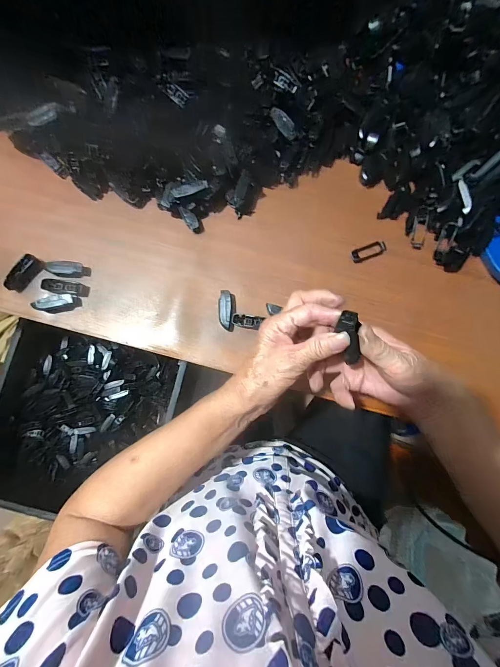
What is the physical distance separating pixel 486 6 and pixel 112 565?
0.751 meters

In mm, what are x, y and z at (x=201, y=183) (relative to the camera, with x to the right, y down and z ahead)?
(-65, -204, 387)

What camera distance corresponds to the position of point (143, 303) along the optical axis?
0.412 meters

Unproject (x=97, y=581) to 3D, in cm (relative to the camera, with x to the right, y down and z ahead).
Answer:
(-11.9, 19.3, 22.2)

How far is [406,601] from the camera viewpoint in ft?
0.755

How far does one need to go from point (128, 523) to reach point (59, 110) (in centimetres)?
53.3

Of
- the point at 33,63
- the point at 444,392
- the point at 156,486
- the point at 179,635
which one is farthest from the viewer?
the point at 33,63

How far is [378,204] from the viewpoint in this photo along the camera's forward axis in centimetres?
43.8

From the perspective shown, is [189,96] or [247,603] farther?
[189,96]

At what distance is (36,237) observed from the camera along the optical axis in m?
0.422

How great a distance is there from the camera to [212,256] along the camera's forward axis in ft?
1.387

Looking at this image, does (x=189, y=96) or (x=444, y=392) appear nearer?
(x=444, y=392)

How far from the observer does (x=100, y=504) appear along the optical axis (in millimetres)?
275

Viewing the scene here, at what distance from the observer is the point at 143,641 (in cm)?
18.4

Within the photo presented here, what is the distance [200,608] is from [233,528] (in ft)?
0.231

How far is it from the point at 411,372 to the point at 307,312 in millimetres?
104

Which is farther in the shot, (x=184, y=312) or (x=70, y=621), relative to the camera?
(x=184, y=312)

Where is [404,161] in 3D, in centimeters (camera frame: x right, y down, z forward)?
(23.2, -25.9, 42.9)

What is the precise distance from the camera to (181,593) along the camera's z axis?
0.219m

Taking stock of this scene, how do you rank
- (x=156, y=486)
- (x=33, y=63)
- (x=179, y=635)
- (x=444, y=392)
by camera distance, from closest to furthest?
(x=179, y=635)
(x=444, y=392)
(x=156, y=486)
(x=33, y=63)

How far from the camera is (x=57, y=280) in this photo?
40.5cm

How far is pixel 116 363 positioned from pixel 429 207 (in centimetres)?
74.2

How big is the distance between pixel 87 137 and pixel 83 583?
0.515 meters
